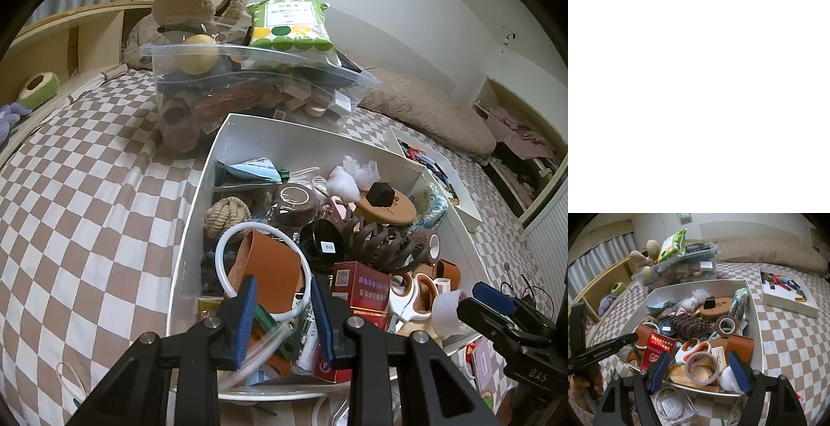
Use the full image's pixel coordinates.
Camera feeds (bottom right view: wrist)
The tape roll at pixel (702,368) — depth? About 146 mm
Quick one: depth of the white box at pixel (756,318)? About 143 mm
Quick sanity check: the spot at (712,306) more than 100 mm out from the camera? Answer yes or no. Yes
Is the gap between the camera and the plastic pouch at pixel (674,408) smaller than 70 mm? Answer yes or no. No
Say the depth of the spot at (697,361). About 147 mm
